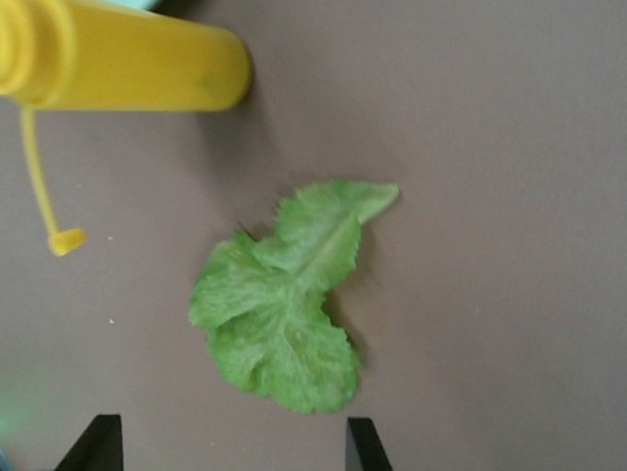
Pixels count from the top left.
Is pixel (548, 122) set back farther from the camera than pixel (51, 436)? Write 1 for yes and 0 for no.
0
Checking: how far is pixel (446, 327) from pixel (483, 303)?
25 millimeters
i need the depth for pixel (483, 303)
285 millimeters
Tell me the distance from the viewpoint to pixel (553, 174).
259 millimeters
Is the separation between pixel (364, 69) and the camera under 200 millimeters? Write 1 for yes and 0 for no.
0
Where along the depth axis is pixel (397, 332), counting from the camera?
307 millimeters
How much distance lies between pixel (364, 69) and pixel (51, 436), point to point?
421 millimeters
Estimate how far from the lens pixel (446, 327) is.
295 millimeters
